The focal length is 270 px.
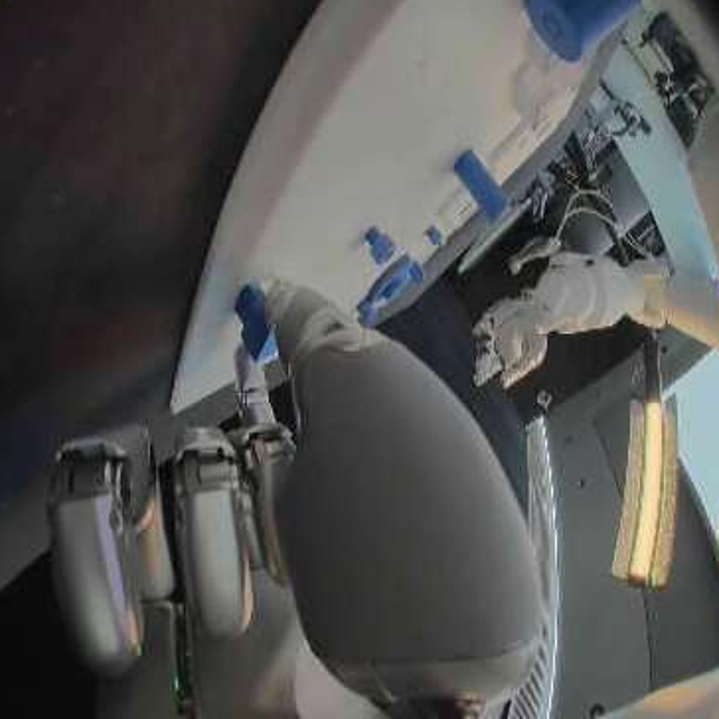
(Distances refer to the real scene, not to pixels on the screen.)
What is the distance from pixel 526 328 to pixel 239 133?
446 millimetres

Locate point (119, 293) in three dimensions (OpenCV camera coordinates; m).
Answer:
(-0.082, -0.022, 0.068)

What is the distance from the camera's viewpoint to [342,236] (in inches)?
5.02

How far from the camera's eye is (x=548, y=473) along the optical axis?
1.901 m

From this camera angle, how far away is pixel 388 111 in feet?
0.242

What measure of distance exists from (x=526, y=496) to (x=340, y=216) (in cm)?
233.8

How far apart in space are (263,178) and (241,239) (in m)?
0.021

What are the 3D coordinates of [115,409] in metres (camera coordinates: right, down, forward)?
(-0.131, 0.018, 0.104)

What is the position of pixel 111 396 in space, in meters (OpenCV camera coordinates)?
(-0.122, 0.011, 0.095)

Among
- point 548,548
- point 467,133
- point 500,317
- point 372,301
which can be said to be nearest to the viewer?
point 467,133

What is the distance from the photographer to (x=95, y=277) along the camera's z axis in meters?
0.055

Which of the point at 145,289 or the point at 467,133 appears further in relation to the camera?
the point at 467,133

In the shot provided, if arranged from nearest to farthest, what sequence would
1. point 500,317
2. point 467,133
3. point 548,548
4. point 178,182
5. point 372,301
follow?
point 178,182 < point 467,133 < point 372,301 < point 500,317 < point 548,548

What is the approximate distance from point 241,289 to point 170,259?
38mm

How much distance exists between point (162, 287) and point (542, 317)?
47.2cm

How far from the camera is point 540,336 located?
37.9 centimetres

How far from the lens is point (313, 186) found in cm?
8.1

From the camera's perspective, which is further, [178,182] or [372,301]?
[372,301]

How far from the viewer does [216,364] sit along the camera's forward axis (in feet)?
0.510

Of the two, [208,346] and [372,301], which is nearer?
[208,346]

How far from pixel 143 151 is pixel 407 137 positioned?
9.0 cm

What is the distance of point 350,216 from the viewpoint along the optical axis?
0.116 meters

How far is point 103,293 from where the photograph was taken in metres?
0.061
